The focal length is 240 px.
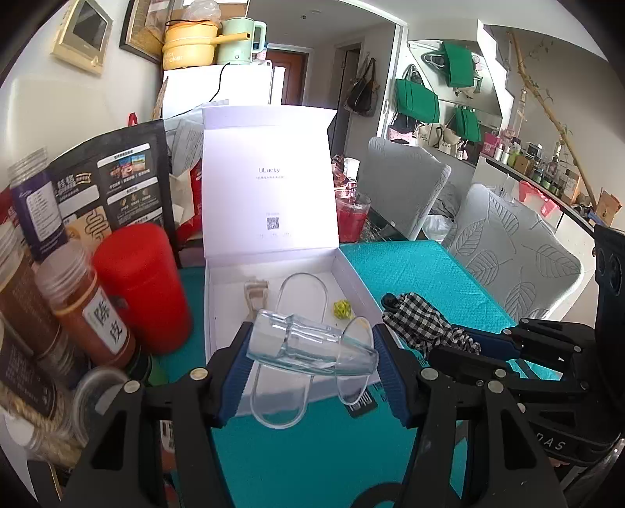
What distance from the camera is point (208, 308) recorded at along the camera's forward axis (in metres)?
0.279

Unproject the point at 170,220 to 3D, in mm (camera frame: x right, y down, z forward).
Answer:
(-230, -71, 338)

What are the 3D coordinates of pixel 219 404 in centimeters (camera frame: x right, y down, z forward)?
(-2.9, 4.5, 6.3)

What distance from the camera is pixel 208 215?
1.108ft

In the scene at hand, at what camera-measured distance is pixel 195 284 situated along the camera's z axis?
0.373m

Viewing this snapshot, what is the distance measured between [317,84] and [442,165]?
9.911ft

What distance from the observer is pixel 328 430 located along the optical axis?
221 millimetres

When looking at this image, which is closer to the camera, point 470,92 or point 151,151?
point 151,151

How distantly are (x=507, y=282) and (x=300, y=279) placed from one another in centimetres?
55.0

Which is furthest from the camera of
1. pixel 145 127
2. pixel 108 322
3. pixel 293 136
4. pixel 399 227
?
pixel 399 227

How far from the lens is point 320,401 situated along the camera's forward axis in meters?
0.250

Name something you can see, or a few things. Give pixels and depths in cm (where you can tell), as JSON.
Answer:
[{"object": "beige clip", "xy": [256, 297], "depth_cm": 26.8}, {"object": "red canister", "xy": [143, 285], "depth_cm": 19.7}, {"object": "clear plastic hair clip", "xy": [309, 346]}, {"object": "open white box", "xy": [352, 274], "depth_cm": 36.6}, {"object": "box lid", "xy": [270, 176], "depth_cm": 36.5}]

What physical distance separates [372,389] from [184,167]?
570 millimetres

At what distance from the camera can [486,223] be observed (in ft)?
1.777

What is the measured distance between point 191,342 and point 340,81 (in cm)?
329.7

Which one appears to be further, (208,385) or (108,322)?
(108,322)

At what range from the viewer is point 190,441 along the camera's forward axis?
1.73 inches

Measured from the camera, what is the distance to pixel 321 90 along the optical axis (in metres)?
2.676
